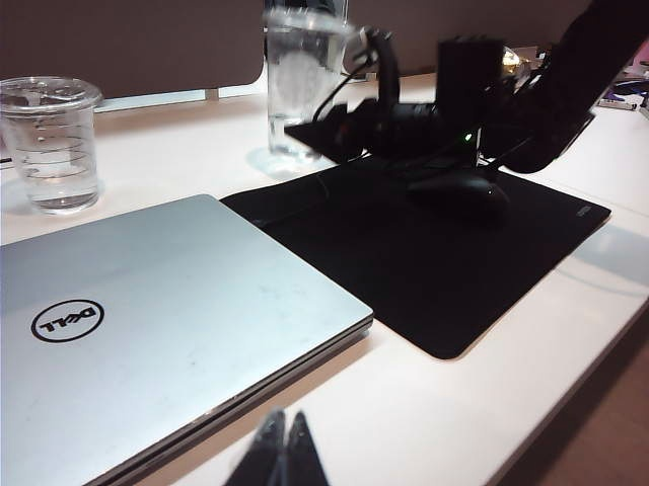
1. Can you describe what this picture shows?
A closed silver Dell laptop lies on a white table beside a black mat, with clear containers and a dark robotic arm behind it.
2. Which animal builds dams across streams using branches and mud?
The beaver builds dams from branches and mud.
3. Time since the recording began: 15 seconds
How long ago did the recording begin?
The recording began 15 seconds ago.
4. Of the closed silver laptop seen at column 133, row 324 and the coffee cup seen at column 296, row 85, which sits deeper in the scene?
The coffee cup
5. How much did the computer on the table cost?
I can't tell its price from the photo.
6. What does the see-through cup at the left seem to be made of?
Clear plastic or glass
